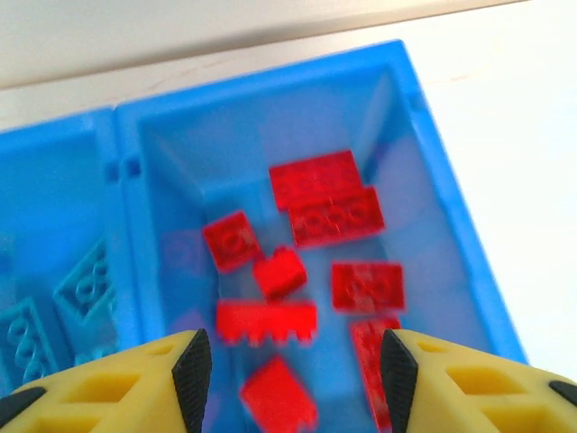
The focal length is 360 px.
From the hand's current position, the blue bin seen at (x=189, y=157) is to the left.
Compared with the fingertips, the red lego seen at (x=321, y=176) sits off to the side by 2 cm right.
Along the gripper's pointing direction, the red lego seen at (x=321, y=176) lies ahead of the fingertips by 18 cm.
In the wrist camera image, the vertical offset of the blue bin seen at (x=189, y=157) from the gripper's pointing line is 1 cm up.
